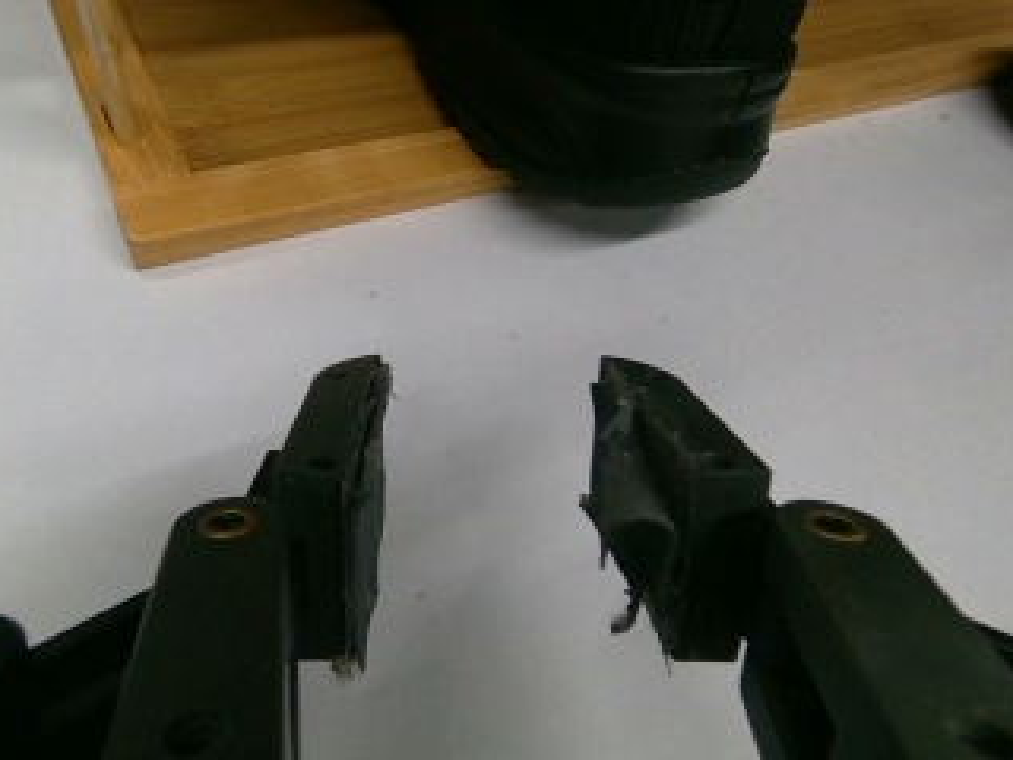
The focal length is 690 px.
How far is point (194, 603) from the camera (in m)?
0.060
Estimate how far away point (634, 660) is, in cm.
13.8
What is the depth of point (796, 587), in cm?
6.5
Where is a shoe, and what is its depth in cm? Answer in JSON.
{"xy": [609, 96], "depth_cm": 16.5}
